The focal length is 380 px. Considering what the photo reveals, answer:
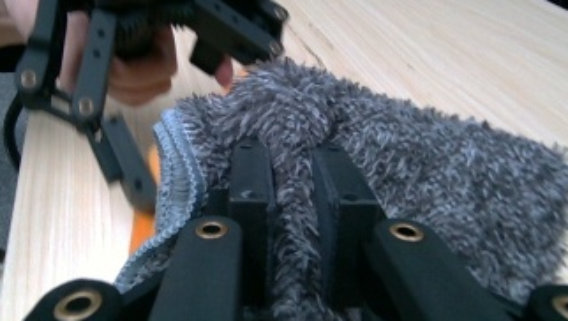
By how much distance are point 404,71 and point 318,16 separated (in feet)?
0.442

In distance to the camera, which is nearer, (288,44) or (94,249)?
(94,249)

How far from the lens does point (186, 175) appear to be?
0.284ft

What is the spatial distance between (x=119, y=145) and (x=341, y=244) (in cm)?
10.2

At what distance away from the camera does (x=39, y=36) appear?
0.480 feet

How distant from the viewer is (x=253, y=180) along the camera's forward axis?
0.249 ft

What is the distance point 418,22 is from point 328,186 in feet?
1.422

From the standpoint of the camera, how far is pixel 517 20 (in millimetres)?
466

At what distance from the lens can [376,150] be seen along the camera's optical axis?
9.8 cm

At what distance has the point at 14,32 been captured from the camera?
238 millimetres

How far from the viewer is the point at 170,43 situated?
0.223 m

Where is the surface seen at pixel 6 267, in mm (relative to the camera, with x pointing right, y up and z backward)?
(-159, -61, -207)

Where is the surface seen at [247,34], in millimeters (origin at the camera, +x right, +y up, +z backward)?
(-17, 60, -179)

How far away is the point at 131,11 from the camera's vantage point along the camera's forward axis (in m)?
0.167

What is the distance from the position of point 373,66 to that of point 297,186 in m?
0.315

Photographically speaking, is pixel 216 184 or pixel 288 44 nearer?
pixel 216 184

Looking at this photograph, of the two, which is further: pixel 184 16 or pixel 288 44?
pixel 288 44

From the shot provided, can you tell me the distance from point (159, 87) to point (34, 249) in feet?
0.402

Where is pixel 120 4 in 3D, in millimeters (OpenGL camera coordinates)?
(-73, 70, -162)

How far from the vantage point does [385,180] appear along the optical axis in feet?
0.325

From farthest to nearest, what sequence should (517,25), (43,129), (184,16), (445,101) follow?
1. (517,25)
2. (445,101)
3. (43,129)
4. (184,16)

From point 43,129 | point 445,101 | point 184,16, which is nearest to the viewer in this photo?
point 184,16

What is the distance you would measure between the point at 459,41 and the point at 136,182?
1.299 ft
